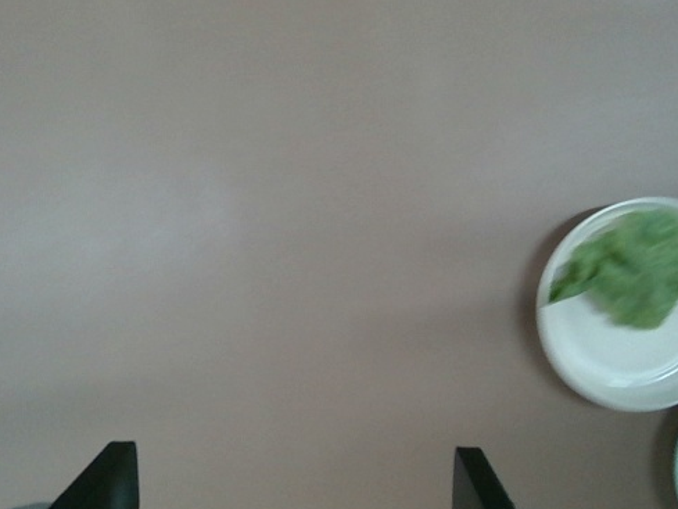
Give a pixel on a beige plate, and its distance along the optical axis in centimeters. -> 631,377, 52 cm
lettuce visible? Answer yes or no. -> yes
